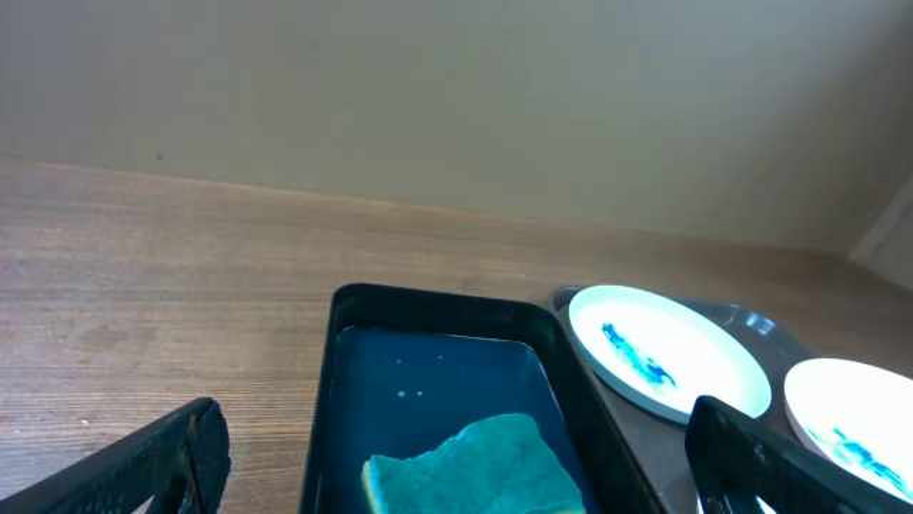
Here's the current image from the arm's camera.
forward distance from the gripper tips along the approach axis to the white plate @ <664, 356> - 28.6 centimeters
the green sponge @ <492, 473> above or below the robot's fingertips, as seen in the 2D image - below
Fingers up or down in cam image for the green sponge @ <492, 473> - down
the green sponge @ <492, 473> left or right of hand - right
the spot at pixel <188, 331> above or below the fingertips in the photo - above
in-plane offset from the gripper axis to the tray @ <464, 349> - right by 0.6 centimeters, down by 16.6 centimeters
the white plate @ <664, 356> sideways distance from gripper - right by 19.8 centimeters
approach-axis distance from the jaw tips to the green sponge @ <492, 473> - 10.6 centimeters
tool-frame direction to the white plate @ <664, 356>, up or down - down
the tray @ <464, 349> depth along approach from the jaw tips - 24.4 centimeters
